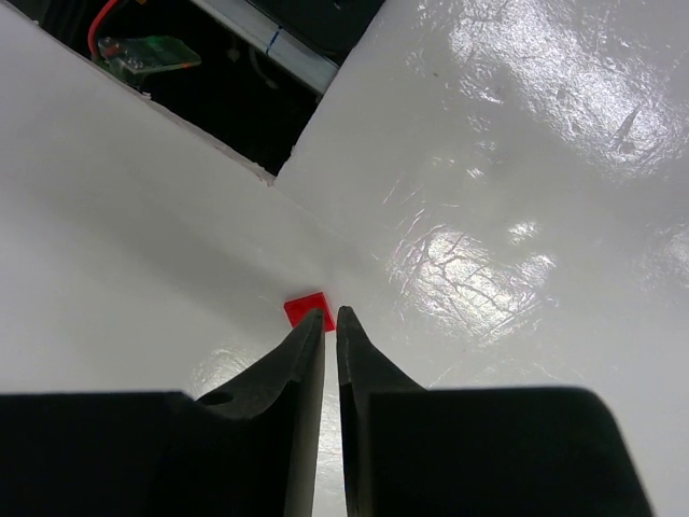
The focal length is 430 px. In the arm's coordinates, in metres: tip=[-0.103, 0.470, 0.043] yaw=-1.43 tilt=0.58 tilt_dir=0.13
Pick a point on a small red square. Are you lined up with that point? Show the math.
Small red square: pixel (319, 301)
Spot straight below the gripper: (333, 295)
Error right in the image ≈ -0.005 m
Error up in the image ≈ -0.002 m
Image right, in the arm's axes = (cos(yaw), sin(yaw)) = (cos(-1.43), sin(-1.43)) = (0.140, -0.990)
Image up, in the arm's axes = (-sin(yaw), cos(yaw)) = (0.990, 0.140)
Move = error right × image right + error up × image up = -0.005 × (0.140, -0.990) + (-0.002) × (0.990, 0.140) = (-0.003, 0.005) m
Goal = tip + move = (-0.103, 0.470) + (-0.003, 0.005) = (-0.106, 0.475) m
Length of the move = √((-0.003)² + 0.005²) = 0.006 m
Lined up (within 0.02 m)? 0.006 < 0.02, so yes
